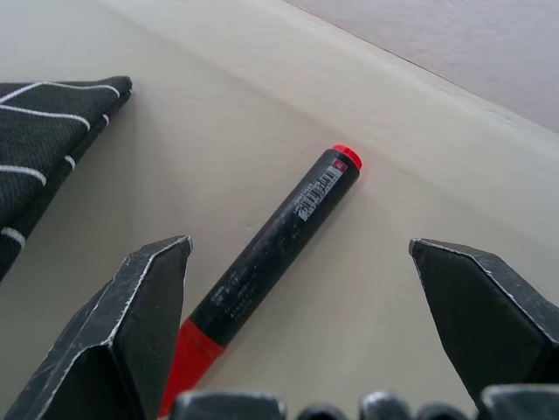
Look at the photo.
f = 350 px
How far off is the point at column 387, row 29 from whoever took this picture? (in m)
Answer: ~0.200 m.
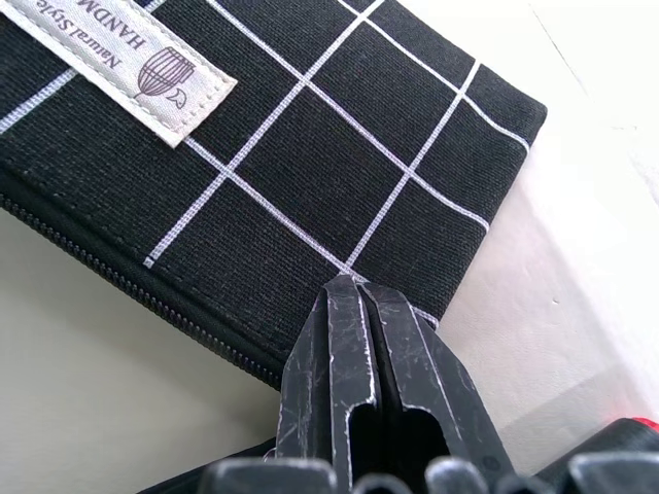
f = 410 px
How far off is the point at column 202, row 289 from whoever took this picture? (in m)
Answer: ~0.086 m.
